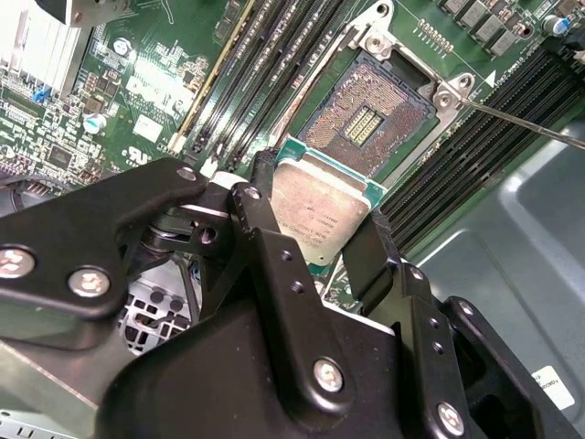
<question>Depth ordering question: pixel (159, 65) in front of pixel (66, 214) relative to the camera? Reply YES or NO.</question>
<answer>NO.</answer>
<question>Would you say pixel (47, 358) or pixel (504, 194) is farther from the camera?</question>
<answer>Pixel (504, 194), by depth.</answer>
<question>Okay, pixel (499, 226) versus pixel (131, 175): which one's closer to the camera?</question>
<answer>Pixel (131, 175), I think.</answer>
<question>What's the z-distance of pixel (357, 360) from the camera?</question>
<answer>Pixel (357, 360) sits about 8 centimetres away.</answer>
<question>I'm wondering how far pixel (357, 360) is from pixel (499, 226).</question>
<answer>The distance is about 16 centimetres.</answer>
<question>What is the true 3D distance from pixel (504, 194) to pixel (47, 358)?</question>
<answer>roughly 23 centimetres</answer>
